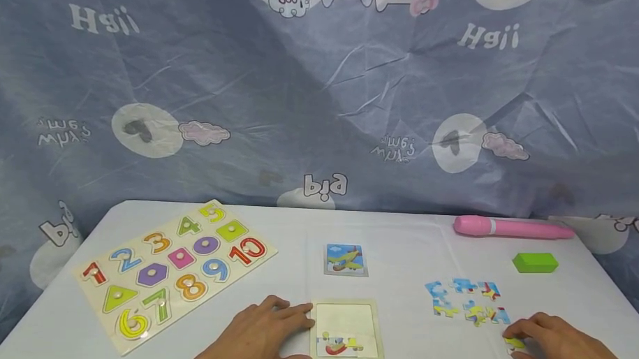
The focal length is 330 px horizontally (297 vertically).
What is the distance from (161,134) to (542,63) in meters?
0.682

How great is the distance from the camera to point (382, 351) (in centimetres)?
48.7

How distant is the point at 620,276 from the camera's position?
0.655 metres

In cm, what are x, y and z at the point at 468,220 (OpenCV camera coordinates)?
(30.2, 9.3, 67.1)

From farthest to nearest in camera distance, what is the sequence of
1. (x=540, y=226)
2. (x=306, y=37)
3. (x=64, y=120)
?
1. (x=540, y=226)
2. (x=64, y=120)
3. (x=306, y=37)

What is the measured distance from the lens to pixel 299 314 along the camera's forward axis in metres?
0.477

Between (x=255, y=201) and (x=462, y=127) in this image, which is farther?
(x=255, y=201)

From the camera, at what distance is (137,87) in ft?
1.877

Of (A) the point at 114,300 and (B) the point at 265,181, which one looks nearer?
(A) the point at 114,300

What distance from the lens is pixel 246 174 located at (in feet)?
2.291

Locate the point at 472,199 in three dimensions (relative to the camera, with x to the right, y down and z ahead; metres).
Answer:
(0.335, 0.048, 0.729)

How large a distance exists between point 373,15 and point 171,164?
0.494 m

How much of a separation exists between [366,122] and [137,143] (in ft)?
1.472

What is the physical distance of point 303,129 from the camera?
0.609 metres

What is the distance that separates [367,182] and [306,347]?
1.238 feet

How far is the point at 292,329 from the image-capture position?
1.505 ft

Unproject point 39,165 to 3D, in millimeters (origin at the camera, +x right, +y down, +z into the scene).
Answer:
(-501, -27, 583)

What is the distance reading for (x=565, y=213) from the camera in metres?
0.709

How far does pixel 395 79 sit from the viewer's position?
21.83 inches

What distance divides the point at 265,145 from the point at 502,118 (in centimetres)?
45.3

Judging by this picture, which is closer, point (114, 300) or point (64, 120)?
point (114, 300)

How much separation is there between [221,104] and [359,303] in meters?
0.452

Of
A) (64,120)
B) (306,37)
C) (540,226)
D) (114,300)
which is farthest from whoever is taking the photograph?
(540,226)
